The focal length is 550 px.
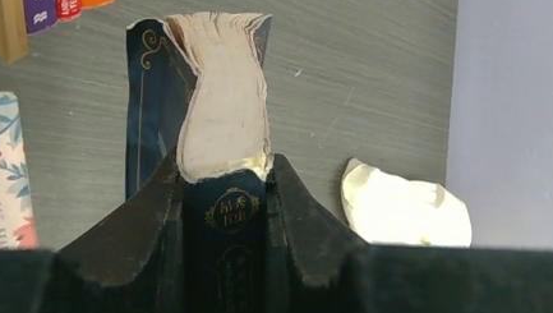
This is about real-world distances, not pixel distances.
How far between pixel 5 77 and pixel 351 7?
42.6 centimetres

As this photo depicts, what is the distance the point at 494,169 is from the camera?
818 mm

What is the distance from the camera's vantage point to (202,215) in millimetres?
117

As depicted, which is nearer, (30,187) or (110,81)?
(30,187)

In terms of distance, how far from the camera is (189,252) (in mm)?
118

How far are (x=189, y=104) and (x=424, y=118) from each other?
27.80 inches

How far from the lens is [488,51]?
2.750ft

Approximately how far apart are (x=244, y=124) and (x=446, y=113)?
759mm

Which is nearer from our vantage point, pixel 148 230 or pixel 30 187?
pixel 148 230

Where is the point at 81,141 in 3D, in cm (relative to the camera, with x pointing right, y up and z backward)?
(-16.0, 1.3, -44.2)

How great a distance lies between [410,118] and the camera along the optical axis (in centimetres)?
77.3

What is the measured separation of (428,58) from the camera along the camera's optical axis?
80.0 centimetres

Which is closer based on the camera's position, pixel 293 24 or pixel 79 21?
pixel 79 21

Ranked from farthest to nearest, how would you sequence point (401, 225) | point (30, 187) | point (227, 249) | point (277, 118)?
point (401, 225) > point (277, 118) > point (30, 187) > point (227, 249)

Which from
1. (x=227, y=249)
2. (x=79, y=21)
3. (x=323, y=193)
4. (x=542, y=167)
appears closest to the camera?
(x=227, y=249)

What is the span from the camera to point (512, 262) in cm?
3.6

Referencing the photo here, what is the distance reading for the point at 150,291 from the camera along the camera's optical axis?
8.1 centimetres

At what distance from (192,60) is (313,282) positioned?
0.09 metres

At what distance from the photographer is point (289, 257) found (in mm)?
83

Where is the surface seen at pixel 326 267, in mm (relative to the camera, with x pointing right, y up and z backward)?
(6, -15, -77)

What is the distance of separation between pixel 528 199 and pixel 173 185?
75.8 cm

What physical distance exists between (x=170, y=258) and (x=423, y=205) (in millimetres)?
652

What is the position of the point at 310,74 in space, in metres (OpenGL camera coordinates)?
(0.038, 0.094, -0.629)
